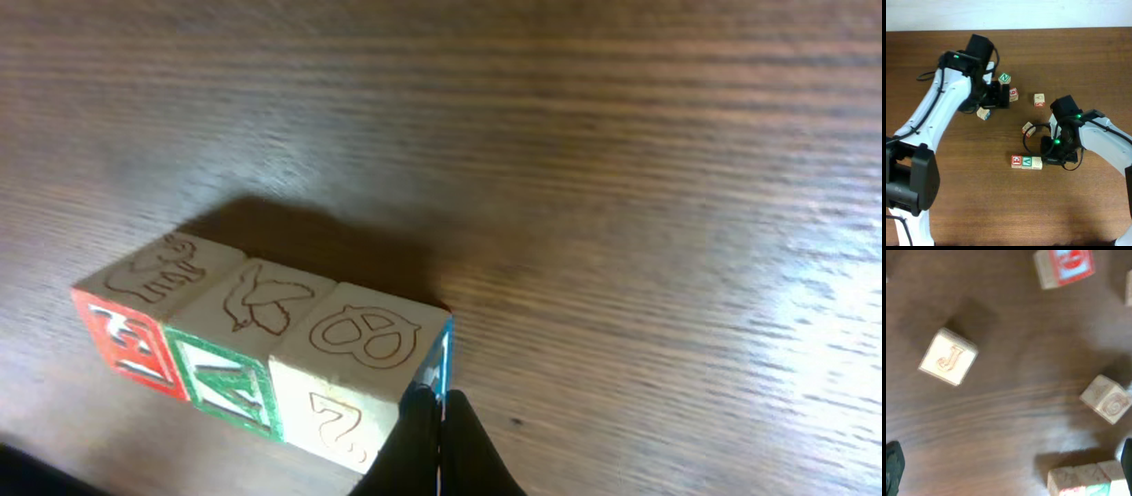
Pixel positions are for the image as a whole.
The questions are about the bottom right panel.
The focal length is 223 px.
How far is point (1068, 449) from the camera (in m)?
0.248
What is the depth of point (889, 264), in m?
0.159
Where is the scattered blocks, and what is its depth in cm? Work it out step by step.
Pixel: (1106, 398)
Opposite edges: (1090, 384), (1124, 413)
Span in the image = √((1124 - 1090)² + (413 - 384)²) = 45 px
Physical span ≈ 4.1 cm
Depth = focal length × physical span / span in the image = 223 × 4.1 / 45 = 20.3 cm
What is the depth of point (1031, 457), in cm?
24.0
